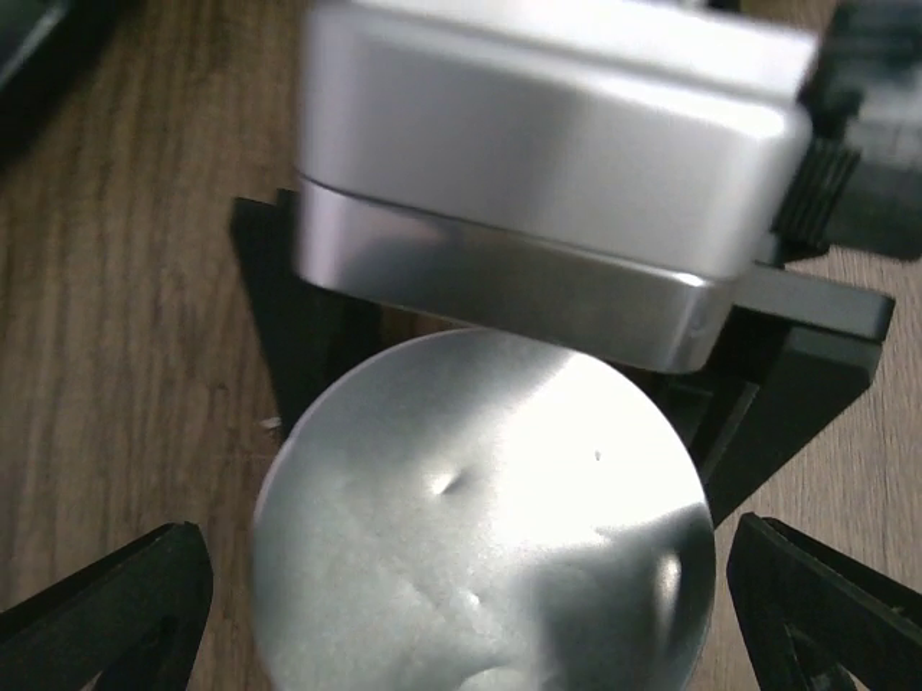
**Question:** Work out how far left or right the lid is from the claw. Give it in cm.
**Answer:** right by 0.2

**Question:** How far is the lid from the tool's pointing line, up or down, in the wrist camera image, in cm?
**Answer:** up by 0.4

**Question:** how far away is the lid from the camera in this shot
Give it in cm.
**Answer:** 9.6

